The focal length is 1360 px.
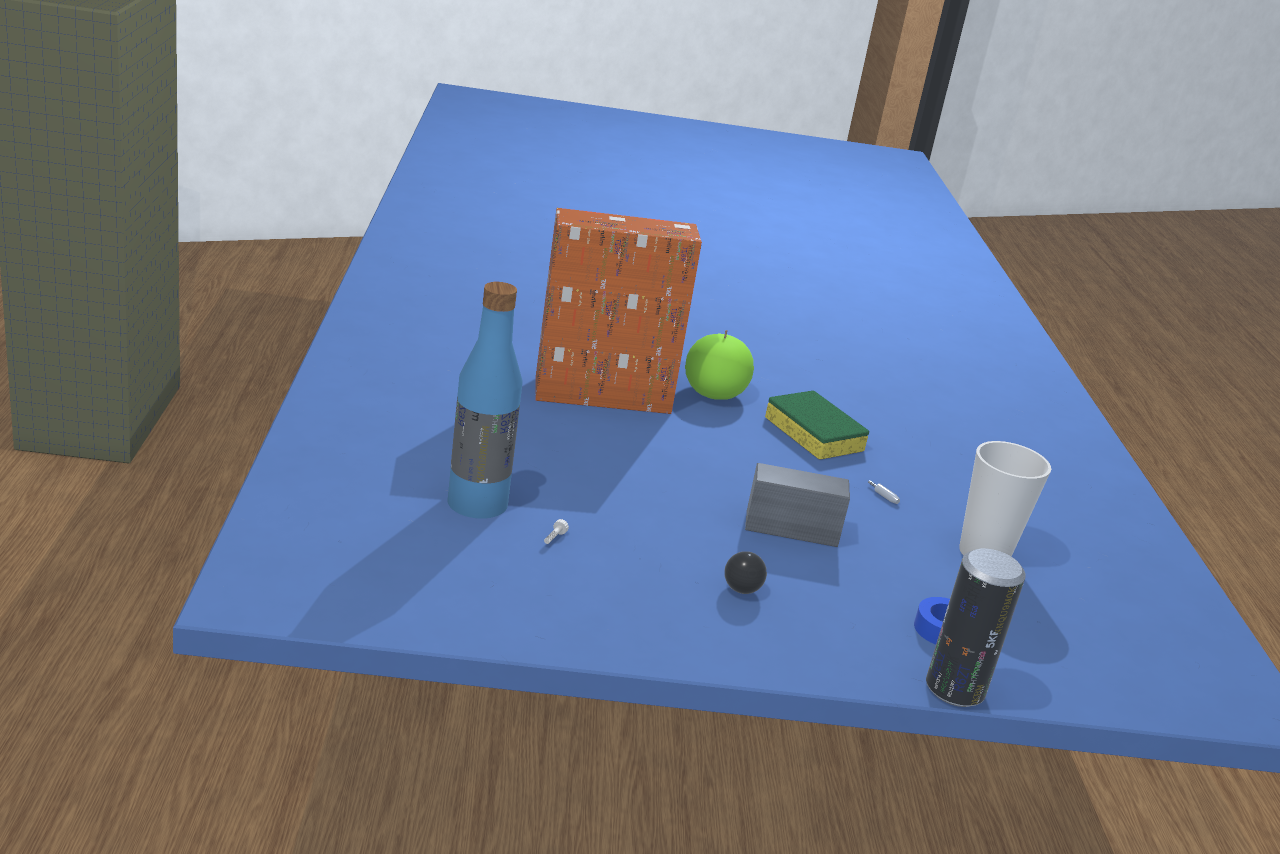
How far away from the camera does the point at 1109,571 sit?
1.419m

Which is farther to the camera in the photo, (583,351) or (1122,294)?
(1122,294)

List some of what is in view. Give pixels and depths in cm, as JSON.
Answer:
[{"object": "bottle", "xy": [487, 412], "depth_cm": 127.7}, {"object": "sponge", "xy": [817, 424], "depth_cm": 156.1}]

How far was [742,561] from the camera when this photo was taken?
126.3 centimetres

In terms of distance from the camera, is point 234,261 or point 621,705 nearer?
point 621,705

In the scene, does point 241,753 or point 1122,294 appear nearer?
point 241,753

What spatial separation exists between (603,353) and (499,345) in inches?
11.81

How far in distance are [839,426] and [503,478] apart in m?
0.438

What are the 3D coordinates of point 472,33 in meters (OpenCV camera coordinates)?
(-0.447, -1.049, 3.636)

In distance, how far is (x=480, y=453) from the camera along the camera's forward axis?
4.255 feet

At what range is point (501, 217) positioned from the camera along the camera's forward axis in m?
2.100

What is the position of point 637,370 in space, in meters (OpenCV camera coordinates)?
(-0.003, -0.065, 1.561)

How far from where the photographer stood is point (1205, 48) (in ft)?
16.102

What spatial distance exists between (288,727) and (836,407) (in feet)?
3.163

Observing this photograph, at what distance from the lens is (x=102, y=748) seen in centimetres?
190.9

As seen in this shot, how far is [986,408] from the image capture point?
5.698 ft

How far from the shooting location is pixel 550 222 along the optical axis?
2112 mm

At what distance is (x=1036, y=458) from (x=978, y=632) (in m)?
0.306
